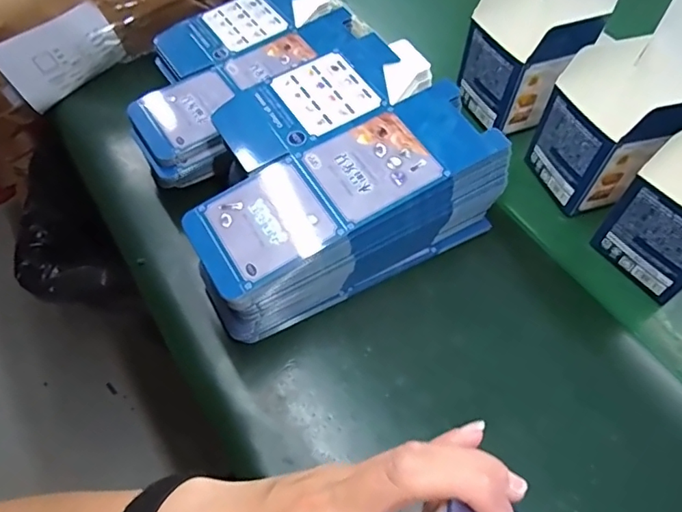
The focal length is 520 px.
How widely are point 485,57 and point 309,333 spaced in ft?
1.027

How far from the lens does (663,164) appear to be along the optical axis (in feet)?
1.251

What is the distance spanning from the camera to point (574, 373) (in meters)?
0.407

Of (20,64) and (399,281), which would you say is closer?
(399,281)

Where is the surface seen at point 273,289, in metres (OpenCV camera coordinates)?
(-0.047, 0.023, 0.359)

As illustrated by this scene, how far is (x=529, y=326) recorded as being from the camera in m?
0.430

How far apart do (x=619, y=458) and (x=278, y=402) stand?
249mm

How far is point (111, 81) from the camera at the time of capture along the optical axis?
1.853ft

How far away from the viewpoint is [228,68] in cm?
49.0

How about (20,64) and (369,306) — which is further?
(20,64)

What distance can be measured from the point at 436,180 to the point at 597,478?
9.42 inches

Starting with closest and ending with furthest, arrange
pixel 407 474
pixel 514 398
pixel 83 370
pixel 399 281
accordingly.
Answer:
pixel 407 474 < pixel 514 398 < pixel 399 281 < pixel 83 370

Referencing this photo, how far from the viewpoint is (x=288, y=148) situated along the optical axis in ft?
1.273

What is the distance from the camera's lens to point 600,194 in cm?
46.7

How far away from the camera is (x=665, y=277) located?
417 millimetres

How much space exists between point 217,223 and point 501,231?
0.260 metres

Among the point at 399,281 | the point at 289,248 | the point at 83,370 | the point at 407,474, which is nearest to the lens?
the point at 407,474

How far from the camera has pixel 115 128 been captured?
1.771ft

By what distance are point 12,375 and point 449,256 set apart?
1094 millimetres

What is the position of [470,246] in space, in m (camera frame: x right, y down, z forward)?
(0.117, -0.008, 0.466)

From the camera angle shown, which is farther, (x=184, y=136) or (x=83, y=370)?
(x=83, y=370)

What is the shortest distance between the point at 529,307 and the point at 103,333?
100.3cm

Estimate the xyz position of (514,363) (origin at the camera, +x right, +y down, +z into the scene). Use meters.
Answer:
(0.139, 0.086, 0.414)
